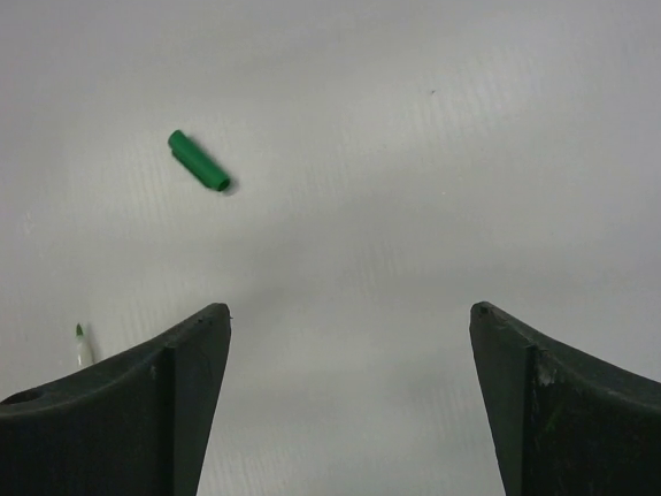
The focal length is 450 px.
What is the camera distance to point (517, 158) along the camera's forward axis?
0.752 ft

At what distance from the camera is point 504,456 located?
11.4 centimetres

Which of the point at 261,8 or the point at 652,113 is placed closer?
the point at 652,113

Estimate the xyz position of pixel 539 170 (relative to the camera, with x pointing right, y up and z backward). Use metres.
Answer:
(0.107, 0.039, -0.227)

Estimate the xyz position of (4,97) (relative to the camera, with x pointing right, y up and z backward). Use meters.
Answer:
(-0.208, 0.096, -0.299)

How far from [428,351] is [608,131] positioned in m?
0.144

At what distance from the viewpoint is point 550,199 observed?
22.5cm

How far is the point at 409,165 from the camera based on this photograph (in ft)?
0.791

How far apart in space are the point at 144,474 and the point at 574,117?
23.8cm

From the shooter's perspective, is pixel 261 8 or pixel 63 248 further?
pixel 63 248

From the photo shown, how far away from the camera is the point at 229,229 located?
10.29 inches

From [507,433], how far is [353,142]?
0.576 feet

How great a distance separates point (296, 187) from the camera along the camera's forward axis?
254 millimetres

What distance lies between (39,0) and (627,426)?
373 mm

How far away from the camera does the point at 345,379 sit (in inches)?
9.54

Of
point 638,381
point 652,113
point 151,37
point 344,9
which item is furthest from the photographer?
point 151,37

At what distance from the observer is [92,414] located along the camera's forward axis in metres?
0.073

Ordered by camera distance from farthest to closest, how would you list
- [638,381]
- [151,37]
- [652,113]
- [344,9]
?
[151,37]
[344,9]
[652,113]
[638,381]

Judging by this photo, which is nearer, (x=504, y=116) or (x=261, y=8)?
(x=504, y=116)

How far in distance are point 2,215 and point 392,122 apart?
25.1cm

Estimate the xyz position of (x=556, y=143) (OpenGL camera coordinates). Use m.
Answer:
(0.116, 0.053, -0.226)

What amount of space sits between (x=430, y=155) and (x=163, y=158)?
0.508 feet

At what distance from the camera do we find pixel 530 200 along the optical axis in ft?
0.744
